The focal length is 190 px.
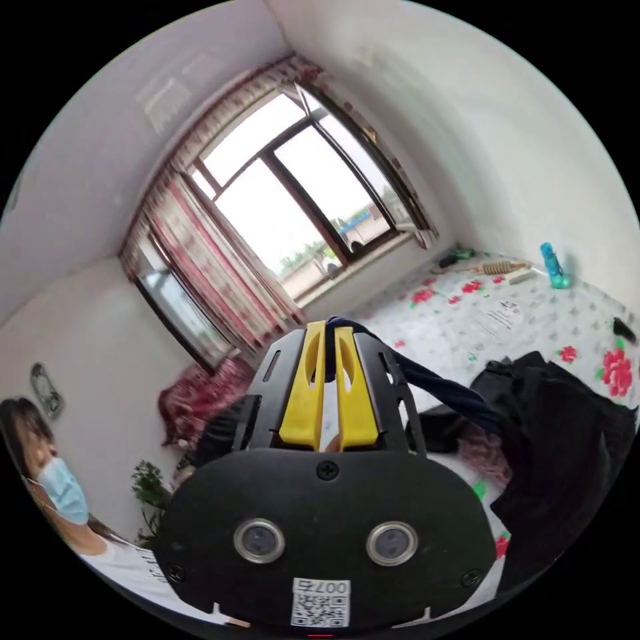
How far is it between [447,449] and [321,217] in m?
2.355

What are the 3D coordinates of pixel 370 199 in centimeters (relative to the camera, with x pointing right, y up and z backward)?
(57.5, 150.7, -189.6)

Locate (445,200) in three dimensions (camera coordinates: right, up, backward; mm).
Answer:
(1254, 1273, -1405)

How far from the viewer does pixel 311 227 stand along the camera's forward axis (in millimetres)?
2074

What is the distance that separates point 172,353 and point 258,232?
2.173m

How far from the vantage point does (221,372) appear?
2.376 meters

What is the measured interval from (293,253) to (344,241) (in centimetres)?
65.5

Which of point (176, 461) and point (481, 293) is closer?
point (481, 293)

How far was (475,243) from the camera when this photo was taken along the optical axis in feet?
4.699

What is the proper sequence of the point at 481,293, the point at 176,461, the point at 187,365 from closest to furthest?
the point at 481,293
the point at 176,461
the point at 187,365

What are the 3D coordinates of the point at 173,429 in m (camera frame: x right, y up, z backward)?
(-1.896, -1.314, -1.707)

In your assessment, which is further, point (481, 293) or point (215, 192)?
point (215, 192)

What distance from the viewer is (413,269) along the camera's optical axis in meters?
1.941

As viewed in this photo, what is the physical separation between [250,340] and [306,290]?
1.027 meters

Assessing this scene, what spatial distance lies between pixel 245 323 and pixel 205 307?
626mm

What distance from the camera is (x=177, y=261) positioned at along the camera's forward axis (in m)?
2.025

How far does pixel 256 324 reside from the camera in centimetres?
235.5

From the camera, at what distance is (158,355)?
2096mm

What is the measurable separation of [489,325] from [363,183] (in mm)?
1914

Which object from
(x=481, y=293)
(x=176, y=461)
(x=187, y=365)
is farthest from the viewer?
(x=187, y=365)

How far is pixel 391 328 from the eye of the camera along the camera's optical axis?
1528 millimetres

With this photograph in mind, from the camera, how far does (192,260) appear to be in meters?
2.025

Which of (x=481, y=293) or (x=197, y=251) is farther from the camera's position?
(x=197, y=251)
